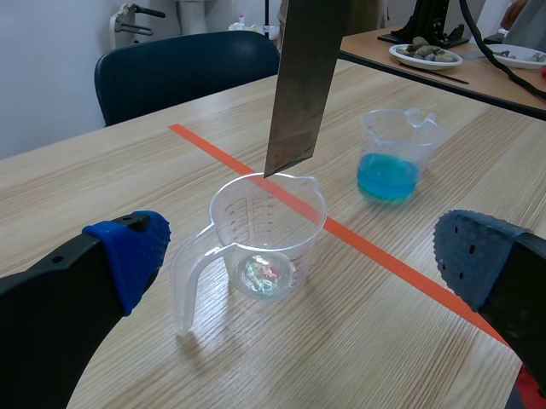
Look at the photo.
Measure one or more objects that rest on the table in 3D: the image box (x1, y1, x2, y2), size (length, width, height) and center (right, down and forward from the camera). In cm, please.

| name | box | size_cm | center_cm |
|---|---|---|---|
| clear plastic measuring cup | [171, 174, 327, 334] | [12.7, 9.1, 8.6] | [-2.3, 3.8, 29.1] |

